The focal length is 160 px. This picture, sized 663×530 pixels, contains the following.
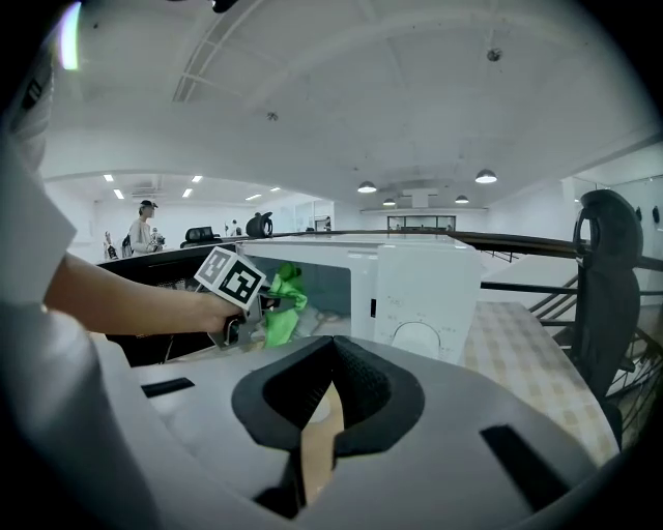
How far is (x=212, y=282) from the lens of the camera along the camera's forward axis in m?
0.186

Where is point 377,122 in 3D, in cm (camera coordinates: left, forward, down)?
(-104.2, 287.0, -320.5)

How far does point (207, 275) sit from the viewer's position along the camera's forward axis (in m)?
0.197

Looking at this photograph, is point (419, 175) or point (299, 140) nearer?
point (299, 140)

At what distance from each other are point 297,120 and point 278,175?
1469 millimetres

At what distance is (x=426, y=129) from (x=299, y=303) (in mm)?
4748

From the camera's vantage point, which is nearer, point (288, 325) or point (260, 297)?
point (260, 297)

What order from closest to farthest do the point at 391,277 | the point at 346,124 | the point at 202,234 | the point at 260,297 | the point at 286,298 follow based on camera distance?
1. the point at 391,277
2. the point at 260,297
3. the point at 286,298
4. the point at 202,234
5. the point at 346,124

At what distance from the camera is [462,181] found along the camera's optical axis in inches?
192.82

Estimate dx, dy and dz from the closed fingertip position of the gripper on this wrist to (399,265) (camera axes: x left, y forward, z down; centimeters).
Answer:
(-6.4, 2.2, -4.9)

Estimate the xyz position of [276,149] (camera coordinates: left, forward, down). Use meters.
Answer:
(1.345, 3.148, -2.635)

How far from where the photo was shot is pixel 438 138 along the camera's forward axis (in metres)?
2.995

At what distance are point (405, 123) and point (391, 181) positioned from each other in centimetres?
344.9

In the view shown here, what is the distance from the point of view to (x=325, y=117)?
270.2 cm

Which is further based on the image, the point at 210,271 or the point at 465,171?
the point at 465,171

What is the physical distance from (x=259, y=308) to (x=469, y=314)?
0.949ft

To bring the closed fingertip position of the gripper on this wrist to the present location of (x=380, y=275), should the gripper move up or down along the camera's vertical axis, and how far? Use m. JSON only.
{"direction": "up", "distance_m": 0.039}

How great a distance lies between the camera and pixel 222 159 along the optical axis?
2.473 metres

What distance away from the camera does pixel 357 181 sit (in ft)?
19.188

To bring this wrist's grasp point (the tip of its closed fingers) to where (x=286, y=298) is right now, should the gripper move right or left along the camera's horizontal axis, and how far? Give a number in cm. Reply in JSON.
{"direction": "left", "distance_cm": 9.0}

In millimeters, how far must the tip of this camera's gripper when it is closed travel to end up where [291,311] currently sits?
253

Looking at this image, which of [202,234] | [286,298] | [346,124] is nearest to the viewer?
[286,298]

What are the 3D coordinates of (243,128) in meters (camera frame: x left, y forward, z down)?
(1.797, 2.357, -2.667)

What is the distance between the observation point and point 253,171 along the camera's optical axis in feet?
10.332

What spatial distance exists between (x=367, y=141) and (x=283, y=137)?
2180mm

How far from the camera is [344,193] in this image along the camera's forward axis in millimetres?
6133

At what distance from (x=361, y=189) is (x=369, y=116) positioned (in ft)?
6.320
